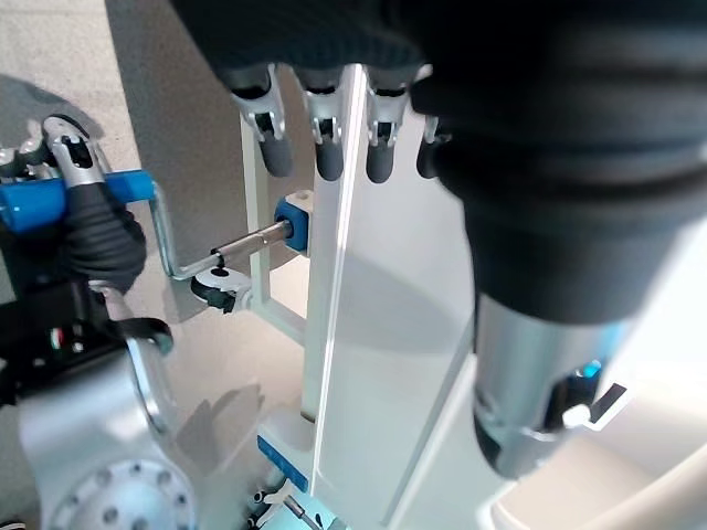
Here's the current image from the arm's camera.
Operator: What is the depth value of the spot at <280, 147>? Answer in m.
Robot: around 0.146m
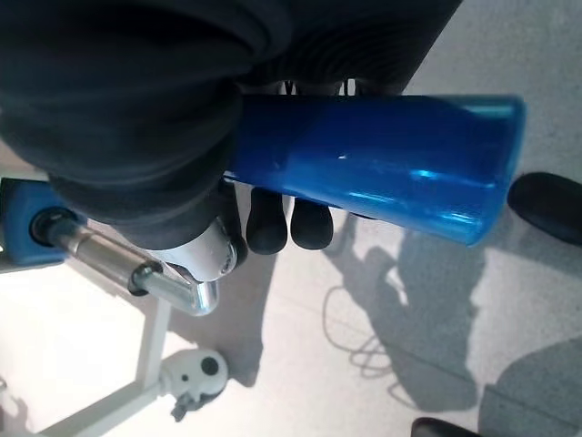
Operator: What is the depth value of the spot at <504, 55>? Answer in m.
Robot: around 0.409m
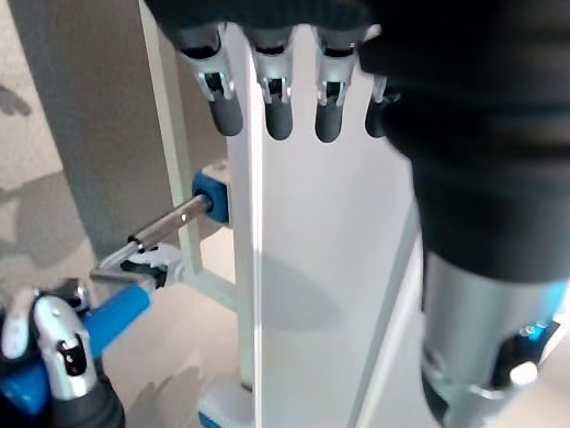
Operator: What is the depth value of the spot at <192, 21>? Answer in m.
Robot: around 0.078m
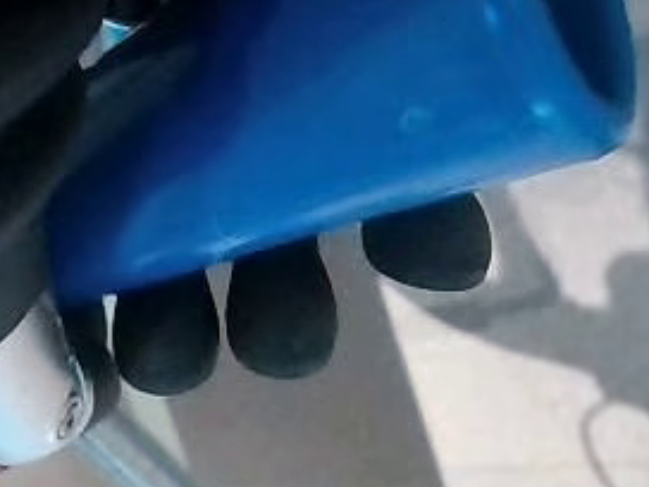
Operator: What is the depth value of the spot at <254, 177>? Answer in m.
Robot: around 0.089m
